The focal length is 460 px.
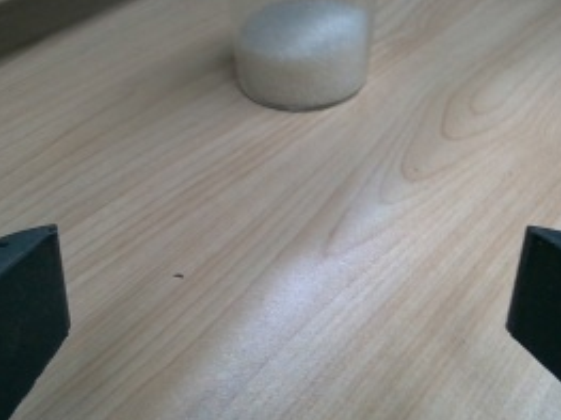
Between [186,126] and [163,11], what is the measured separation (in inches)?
5.67

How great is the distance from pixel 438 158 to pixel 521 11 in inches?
6.36

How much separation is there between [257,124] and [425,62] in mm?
114

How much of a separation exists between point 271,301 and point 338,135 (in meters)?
0.105

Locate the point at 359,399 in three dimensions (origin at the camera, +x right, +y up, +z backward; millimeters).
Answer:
(27, -65, -161)

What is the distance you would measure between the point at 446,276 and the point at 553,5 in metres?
0.244

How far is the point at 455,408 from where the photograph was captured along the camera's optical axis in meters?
0.159

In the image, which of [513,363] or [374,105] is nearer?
[513,363]

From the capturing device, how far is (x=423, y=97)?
0.269 meters

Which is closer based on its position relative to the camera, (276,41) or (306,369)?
(306,369)

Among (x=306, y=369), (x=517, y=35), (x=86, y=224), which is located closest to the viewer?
(x=306, y=369)

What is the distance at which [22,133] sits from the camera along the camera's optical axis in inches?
10.27

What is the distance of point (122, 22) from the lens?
341mm

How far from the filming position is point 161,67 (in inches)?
11.82

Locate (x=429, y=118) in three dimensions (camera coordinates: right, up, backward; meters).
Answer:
(0.079, 0.049, -0.257)

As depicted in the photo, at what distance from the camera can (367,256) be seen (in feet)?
0.653

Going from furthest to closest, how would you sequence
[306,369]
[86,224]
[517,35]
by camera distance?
[517,35] → [86,224] → [306,369]

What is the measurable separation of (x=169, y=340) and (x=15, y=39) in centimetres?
28.2

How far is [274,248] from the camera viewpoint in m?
0.204

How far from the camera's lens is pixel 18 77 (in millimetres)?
298

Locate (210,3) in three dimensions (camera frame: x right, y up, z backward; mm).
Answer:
(-55, 160, -355)

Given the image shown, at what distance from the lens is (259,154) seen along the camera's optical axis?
243 mm

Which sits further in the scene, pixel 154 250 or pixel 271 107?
pixel 271 107
